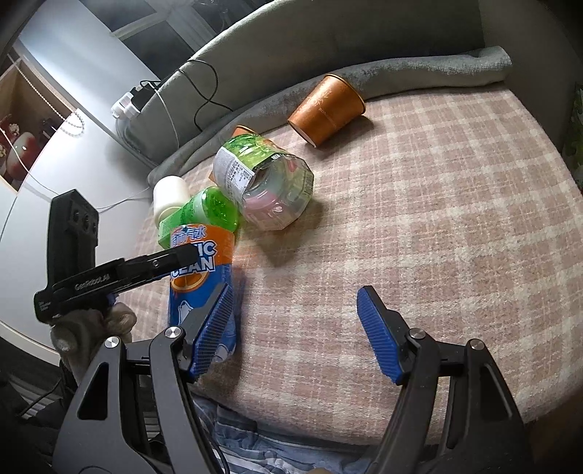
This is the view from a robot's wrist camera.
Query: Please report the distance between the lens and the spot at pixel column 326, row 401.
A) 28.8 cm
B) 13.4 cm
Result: B
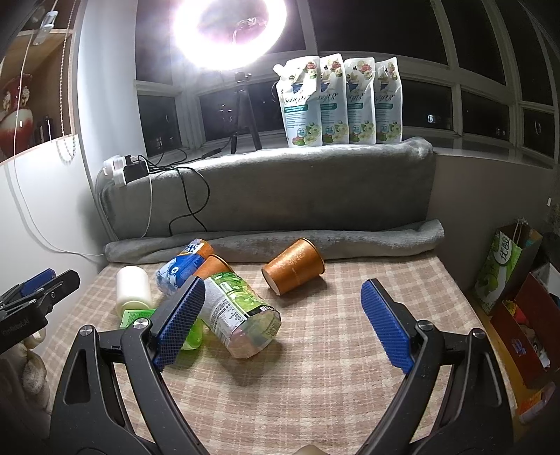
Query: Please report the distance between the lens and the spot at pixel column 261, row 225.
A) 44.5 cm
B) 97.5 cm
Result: A
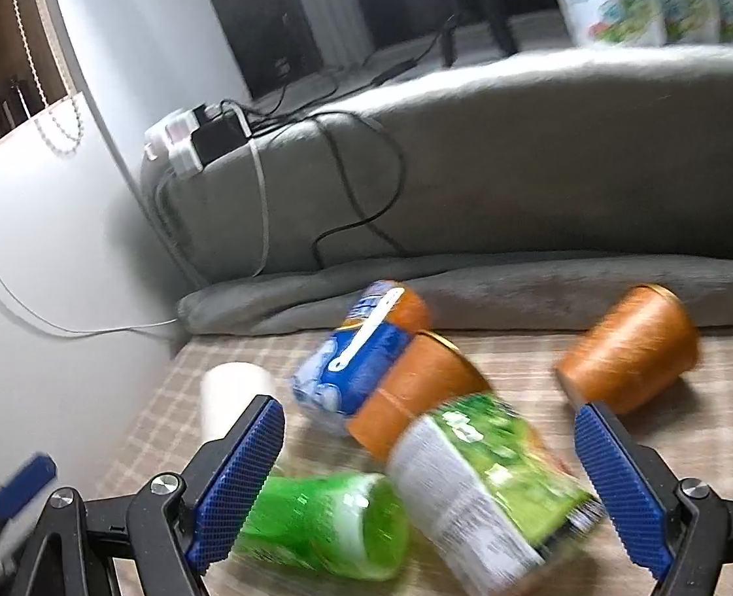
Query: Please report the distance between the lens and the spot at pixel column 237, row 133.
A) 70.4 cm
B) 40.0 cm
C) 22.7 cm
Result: B
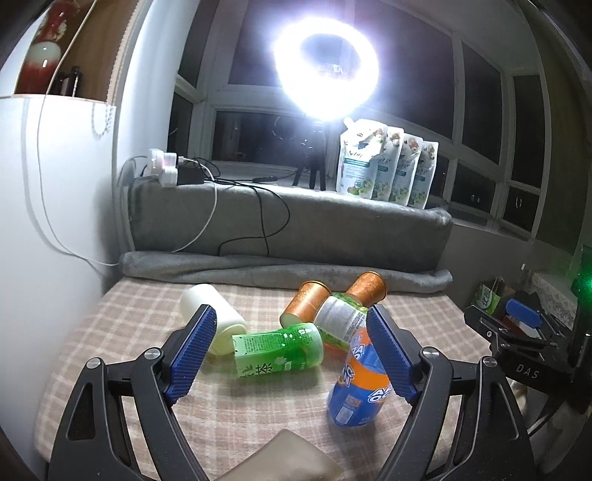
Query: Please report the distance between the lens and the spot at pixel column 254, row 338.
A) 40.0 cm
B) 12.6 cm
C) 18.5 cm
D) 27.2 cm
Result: D
